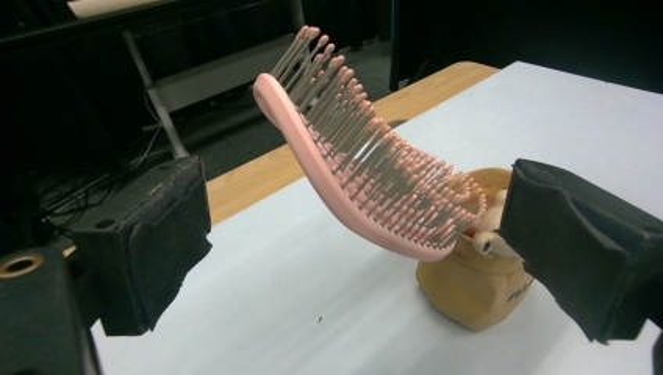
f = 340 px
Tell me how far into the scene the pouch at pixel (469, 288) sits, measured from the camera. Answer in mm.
204
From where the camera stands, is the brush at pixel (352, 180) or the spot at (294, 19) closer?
brush at pixel (352, 180)
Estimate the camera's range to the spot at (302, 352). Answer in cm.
22.8
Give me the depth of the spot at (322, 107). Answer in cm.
10.4
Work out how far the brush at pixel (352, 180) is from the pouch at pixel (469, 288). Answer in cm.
14.0
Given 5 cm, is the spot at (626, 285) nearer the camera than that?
nope
